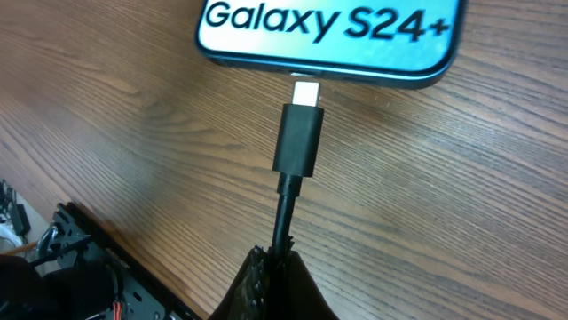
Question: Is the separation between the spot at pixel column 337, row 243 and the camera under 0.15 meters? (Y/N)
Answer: N.

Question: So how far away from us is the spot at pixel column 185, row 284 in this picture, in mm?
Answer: It's about 349 millimeters away.

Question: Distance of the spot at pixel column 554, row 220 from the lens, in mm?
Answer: About 212 millimeters from the camera.

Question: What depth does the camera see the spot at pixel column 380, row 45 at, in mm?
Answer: I'd estimate 73 millimeters.

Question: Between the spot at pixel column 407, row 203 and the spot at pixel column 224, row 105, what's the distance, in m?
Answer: It's about 0.219 meters.

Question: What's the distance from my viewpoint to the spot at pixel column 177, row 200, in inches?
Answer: 14.1 inches, roughly.

